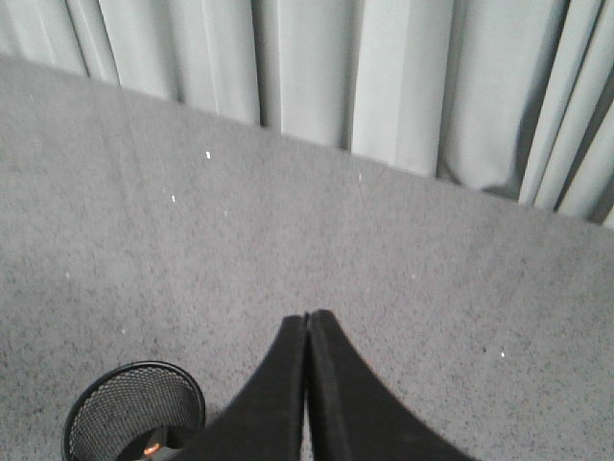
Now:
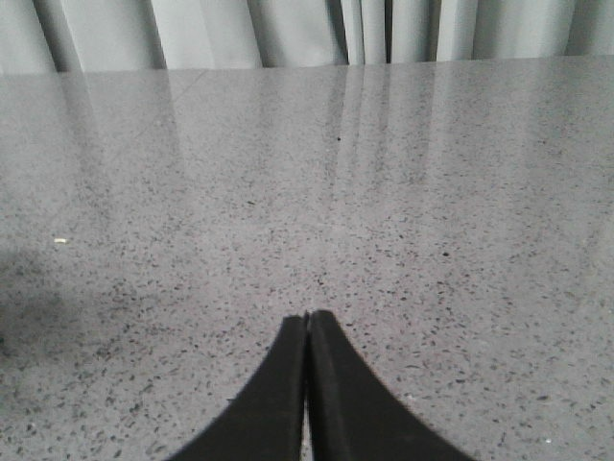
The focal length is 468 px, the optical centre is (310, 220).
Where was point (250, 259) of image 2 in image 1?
out of view
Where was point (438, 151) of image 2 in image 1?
[565, 408]
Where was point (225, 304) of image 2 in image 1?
out of view
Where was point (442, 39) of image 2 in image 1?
out of view
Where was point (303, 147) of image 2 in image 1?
[451, 351]
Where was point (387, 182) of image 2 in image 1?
[509, 441]
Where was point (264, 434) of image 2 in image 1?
on the gripper
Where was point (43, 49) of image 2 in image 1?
[254, 104]
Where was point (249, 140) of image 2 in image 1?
[408, 320]
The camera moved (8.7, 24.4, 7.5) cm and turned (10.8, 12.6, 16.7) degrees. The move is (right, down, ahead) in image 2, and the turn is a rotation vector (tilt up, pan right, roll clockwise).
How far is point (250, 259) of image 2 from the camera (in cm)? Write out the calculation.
In image 1: out of view, so can't triangulate
Depth ≈ 25.4 cm
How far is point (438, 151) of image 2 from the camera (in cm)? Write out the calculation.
In image 1: (565, 408)
Lens distortion: small
With the camera's turn undone = (565, 408) rotated by (-10.8, -12.6, -16.7) degrees = (512, 424)
Shift in y = 424 − 151 = 273 px
Pixels from centre = 424 − 220 = 204 px
Depth = (focal length × move down − pixels from centre × move ahead) / shift = (468 × 24.4 − 204 × 7.5) / 273 = (11419.2 − 1530) / 273 = 9889.2 / 273 = 36.2 cm
